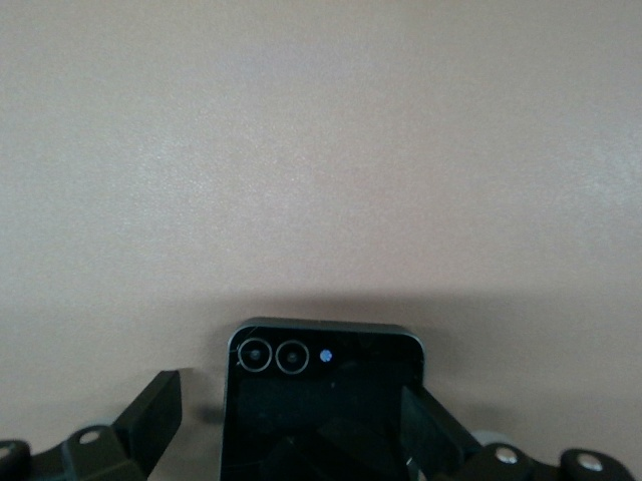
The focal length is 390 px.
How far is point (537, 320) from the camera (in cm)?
15.5
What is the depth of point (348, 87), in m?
0.156
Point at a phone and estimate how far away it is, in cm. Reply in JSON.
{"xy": [313, 388], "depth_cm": 13.6}
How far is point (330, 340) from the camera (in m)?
0.136
